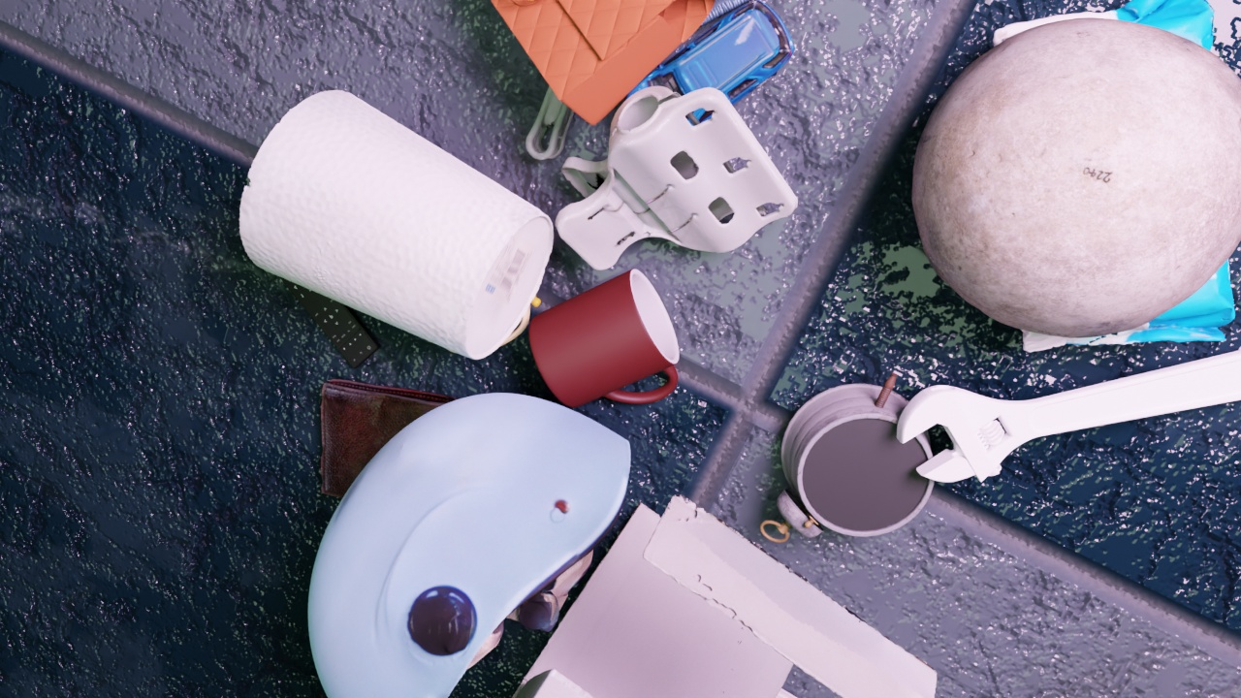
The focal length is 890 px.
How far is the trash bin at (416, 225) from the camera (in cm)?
58.6
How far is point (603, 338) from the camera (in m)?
0.605
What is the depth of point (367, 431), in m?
0.706
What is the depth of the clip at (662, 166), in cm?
58.3
